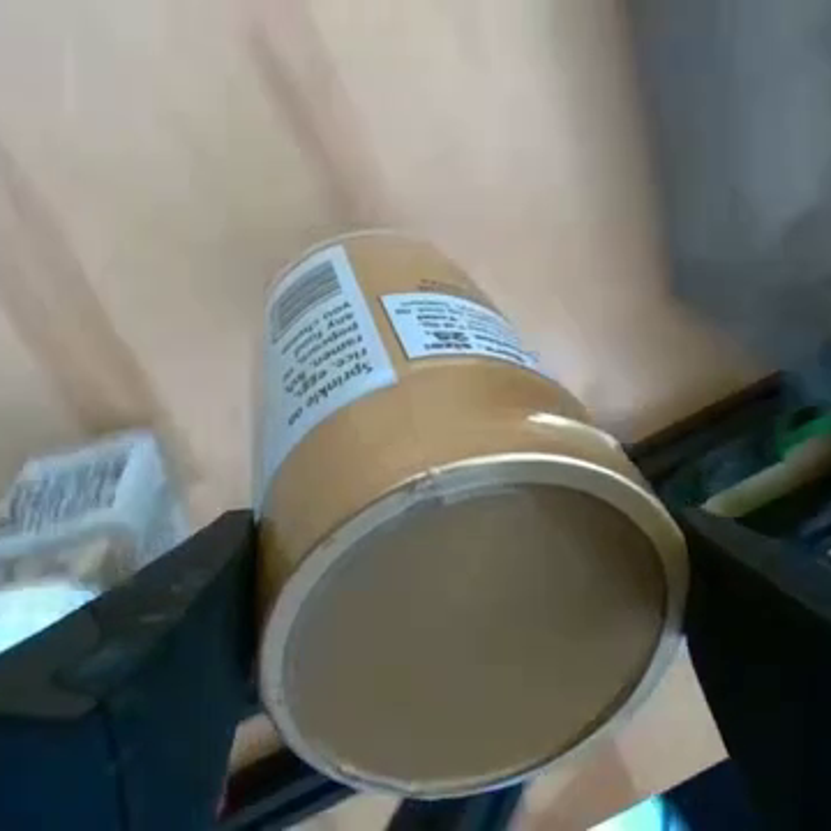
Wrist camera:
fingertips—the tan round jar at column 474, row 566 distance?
0.8 inches

